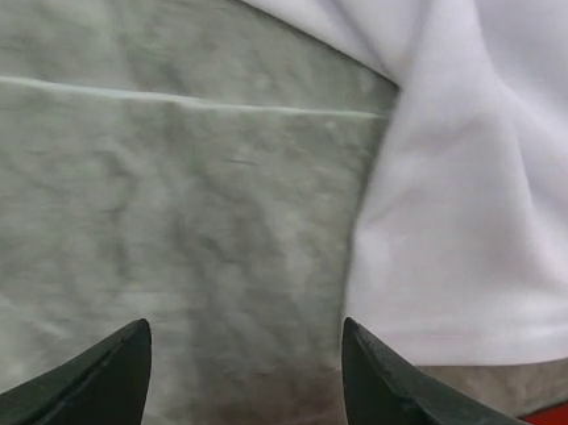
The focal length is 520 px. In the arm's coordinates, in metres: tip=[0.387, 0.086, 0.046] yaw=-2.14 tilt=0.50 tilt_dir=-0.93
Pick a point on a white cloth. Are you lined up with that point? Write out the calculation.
White cloth: at (513, 232)
Going straight down, the gripper lands at: (227, 278)
Error right in the image ≈ 0.109 m
Error up in the image ≈ 0.010 m
Image right, in the arm's axes = (cos(yaw), sin(yaw)) = (cos(-2.14), sin(-2.14)) = (-0.539, -0.842)
Image up, in the arm's axes = (-sin(yaw), cos(yaw)) = (0.842, -0.539)
Move = error right · image right + error up · image up = 0.109 · (-0.539, -0.842) + 0.010 · (0.842, -0.539) = (-0.050, -0.097) m
Target = tip + move = (0.387, 0.086) + (-0.050, -0.097) = (0.337, -0.011) m
Length of the move = √((-0.050)² + (-0.097)²) = 0.109 m
Lined up (within 0.02 m)? 0.109 ≥ 0.02, so no
